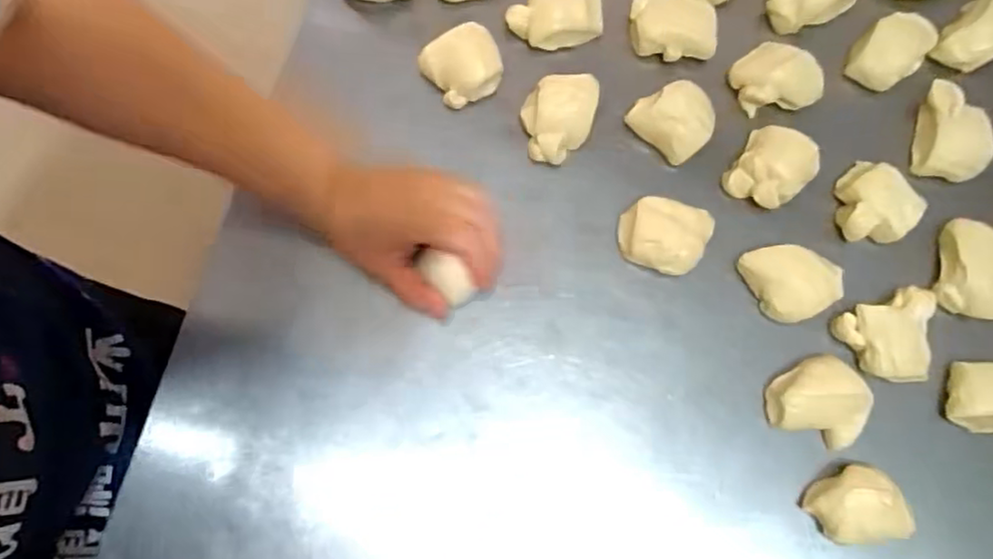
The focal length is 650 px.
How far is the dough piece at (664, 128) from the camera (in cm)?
52.3
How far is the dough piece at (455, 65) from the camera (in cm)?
52.4
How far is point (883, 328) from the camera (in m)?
0.476
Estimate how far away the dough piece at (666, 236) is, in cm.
50.1
